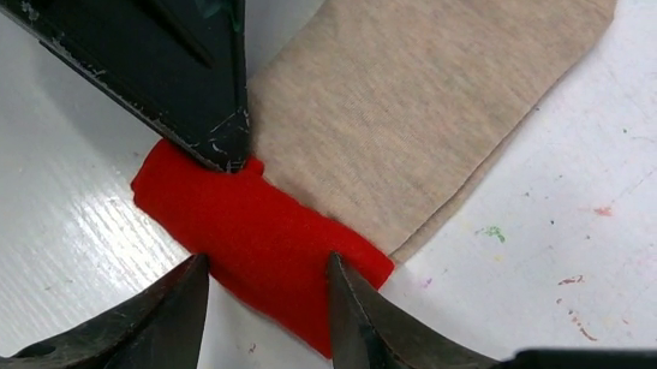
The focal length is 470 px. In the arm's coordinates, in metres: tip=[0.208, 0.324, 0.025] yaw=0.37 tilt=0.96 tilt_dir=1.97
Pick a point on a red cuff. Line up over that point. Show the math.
Red cuff: at (268, 247)
Where the gripper would land: (266, 267)
Offset right in the picture ≈ 0.001 m
Offset up in the picture ≈ 0.007 m
Picture right, in the arm's axes = (cos(yaw), sin(yaw)) = (cos(0.37), sin(0.37)) = (0.932, 0.362)
Picture up, in the arm's axes = (-sin(yaw), cos(yaw)) = (-0.362, 0.932)
Move = offset right * picture right + offset up * picture up = 0.001 * (0.932, 0.362) + 0.007 * (-0.362, 0.932) = (-0.002, 0.007) m
Target = tip + move = (0.208, 0.324) + (-0.002, 0.007) = (0.206, 0.331) m
Distance to move = sqrt((-0.002)^2 + 0.007^2) = 0.007 m
Lined up to begin with (within 0.02 m)? 0.007 < 0.02, so yes
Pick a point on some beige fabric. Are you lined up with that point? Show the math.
Beige fabric: at (386, 108)
Where the gripper would land: (266, 267)
Offset right in the picture ≈ 0.041 m
Offset up in the picture ≈ 0.056 m
Picture right, in the arm's axes = (cos(yaw), sin(yaw)) = (cos(0.37), sin(0.37)) = (0.932, 0.362)
Picture up, in the arm's axes = (-sin(yaw), cos(yaw)) = (-0.362, 0.932)
Move = offset right * picture right + offset up * picture up = 0.041 * (0.932, 0.362) + 0.056 * (-0.362, 0.932) = (0.018, 0.067) m
Target = tip + move = (0.208, 0.324) + (0.018, 0.067) = (0.226, 0.391) m
Distance to move = sqrt(0.018^2 + 0.067^2) = 0.069 m
Lined up (within 0.02 m)? 0.069 >= 0.02, so no
